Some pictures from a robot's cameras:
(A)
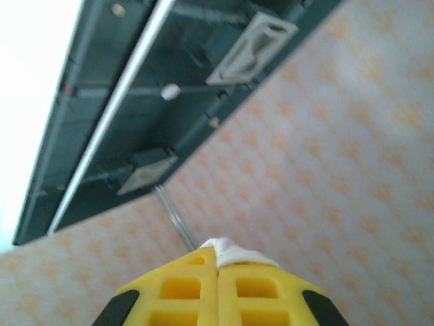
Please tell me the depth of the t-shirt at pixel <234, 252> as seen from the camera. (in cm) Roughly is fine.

8

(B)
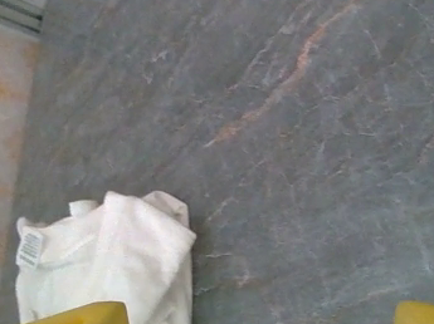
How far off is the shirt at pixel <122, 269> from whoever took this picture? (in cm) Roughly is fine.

32

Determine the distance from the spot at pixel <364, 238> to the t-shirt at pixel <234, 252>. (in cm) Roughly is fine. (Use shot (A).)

72

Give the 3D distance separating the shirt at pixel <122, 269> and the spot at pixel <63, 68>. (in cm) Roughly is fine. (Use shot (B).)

35

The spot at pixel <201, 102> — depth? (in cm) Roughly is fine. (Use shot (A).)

367

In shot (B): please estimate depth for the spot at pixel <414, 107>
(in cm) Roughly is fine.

24

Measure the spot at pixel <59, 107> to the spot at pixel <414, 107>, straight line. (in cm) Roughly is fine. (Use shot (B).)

44

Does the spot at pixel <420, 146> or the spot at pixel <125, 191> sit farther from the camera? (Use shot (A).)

spot at pixel <125, 191>

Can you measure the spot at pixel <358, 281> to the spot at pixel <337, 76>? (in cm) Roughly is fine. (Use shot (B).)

11

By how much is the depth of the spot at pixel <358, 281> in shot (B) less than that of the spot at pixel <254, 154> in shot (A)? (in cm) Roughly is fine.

58

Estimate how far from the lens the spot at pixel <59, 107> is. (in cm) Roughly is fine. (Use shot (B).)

57

